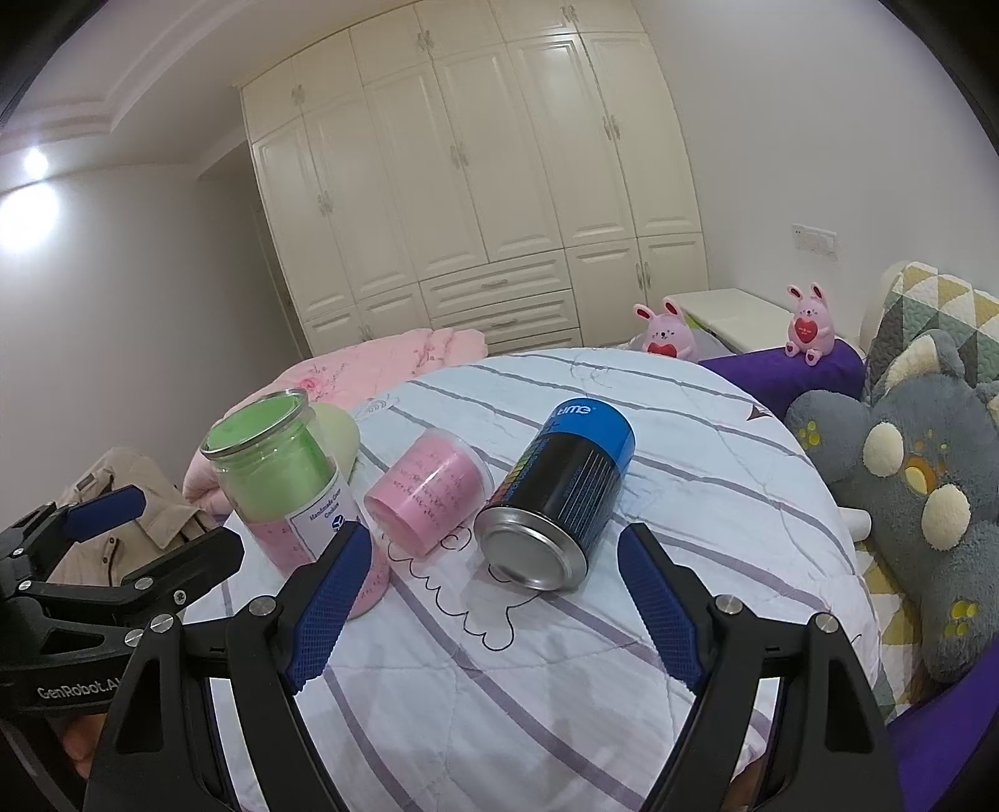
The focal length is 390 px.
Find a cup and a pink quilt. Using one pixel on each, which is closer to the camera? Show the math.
Cup: at (438, 483), depth ≈ 23.7 cm
Pink quilt: at (348, 376), depth ≈ 127.4 cm
Comparison: 23.7 < 127.4
Answer: cup
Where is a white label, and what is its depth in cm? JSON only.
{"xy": [317, 523], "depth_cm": 18.0}
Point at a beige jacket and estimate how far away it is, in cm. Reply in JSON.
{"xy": [178, 525], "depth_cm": 64.0}
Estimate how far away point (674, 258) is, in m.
1.77
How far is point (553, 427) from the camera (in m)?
0.23
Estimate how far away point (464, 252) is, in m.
1.87
